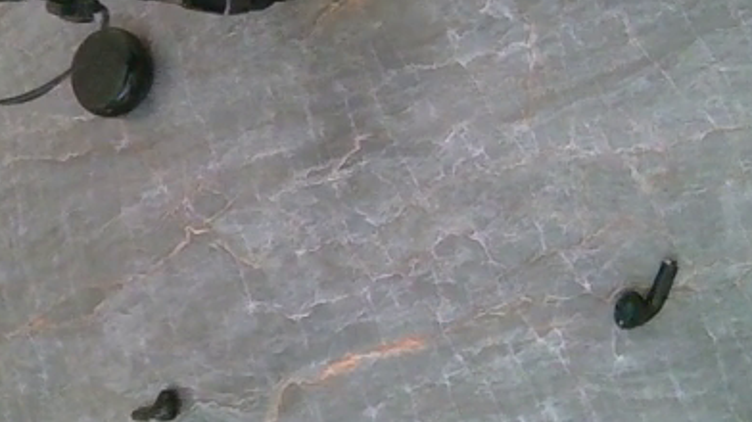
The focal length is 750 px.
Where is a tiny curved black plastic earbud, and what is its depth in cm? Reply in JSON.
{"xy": [635, 309], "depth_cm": 29.1}
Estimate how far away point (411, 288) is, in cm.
34.1
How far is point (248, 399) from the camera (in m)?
0.38
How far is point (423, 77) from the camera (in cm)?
34.1
